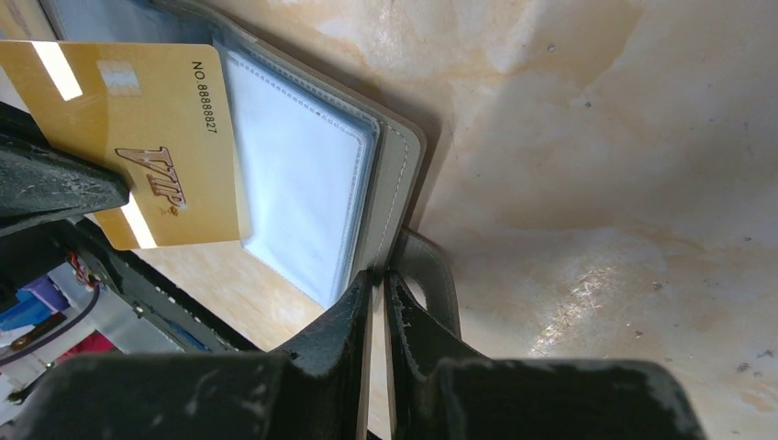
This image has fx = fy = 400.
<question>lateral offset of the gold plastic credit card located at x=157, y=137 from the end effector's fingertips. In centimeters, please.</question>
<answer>left: 7.2 cm</answer>
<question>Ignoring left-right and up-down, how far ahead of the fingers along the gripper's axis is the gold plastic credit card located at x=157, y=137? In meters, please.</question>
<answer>0.024 m</answer>
